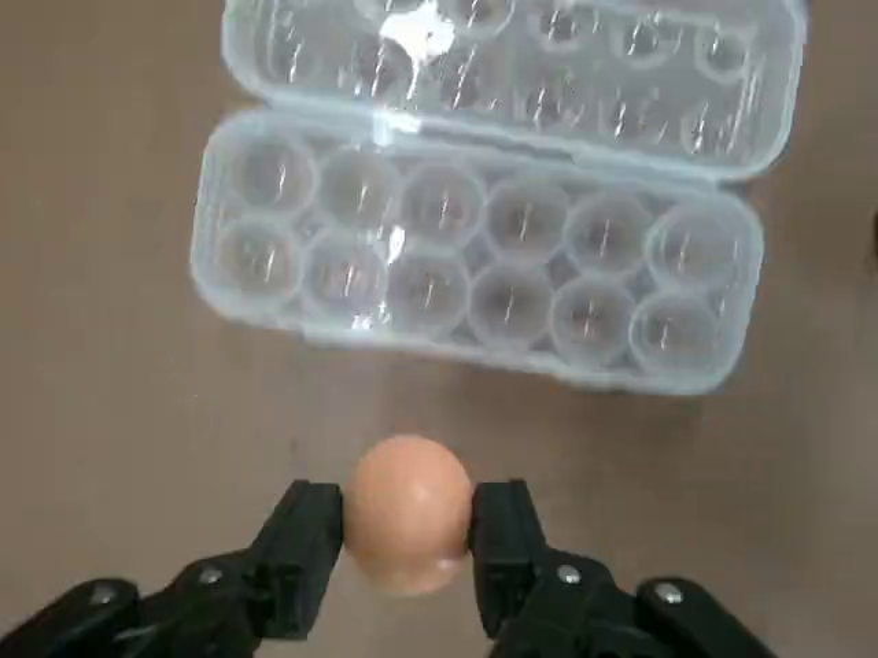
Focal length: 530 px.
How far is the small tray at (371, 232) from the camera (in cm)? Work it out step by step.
Real span ≈ 30.0 cm
Edges: (198, 203), (754, 296)
Span in the image = √((754 − 198)² + (296 − 203)²) = 564 px
Depth = focal length × real span / span in the image = 530 × 30.0 / 564 = 28.2 cm
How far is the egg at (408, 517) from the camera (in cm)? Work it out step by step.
Real span ≈ 3.9 cm
Edges: (408, 436), (408, 595)
Span in the image = 595 − 436 = 159 px
Depth = focal length × real span / span in the image = 530 × 3.9 / 159 = 13.0 cm
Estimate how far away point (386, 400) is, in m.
0.329
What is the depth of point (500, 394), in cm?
32.9
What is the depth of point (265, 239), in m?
0.299
